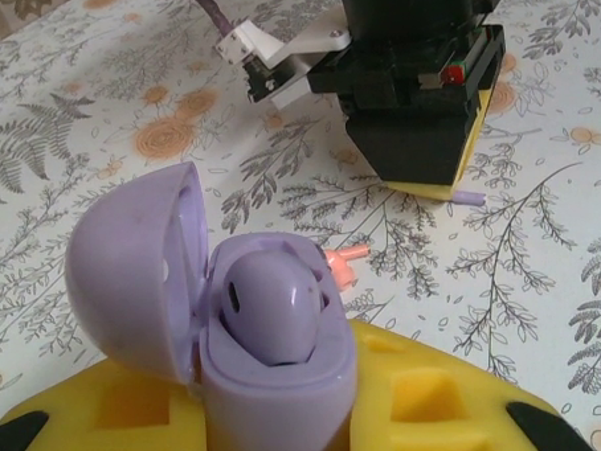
Give me the width of the lilac earbud, please.

13 millimeters

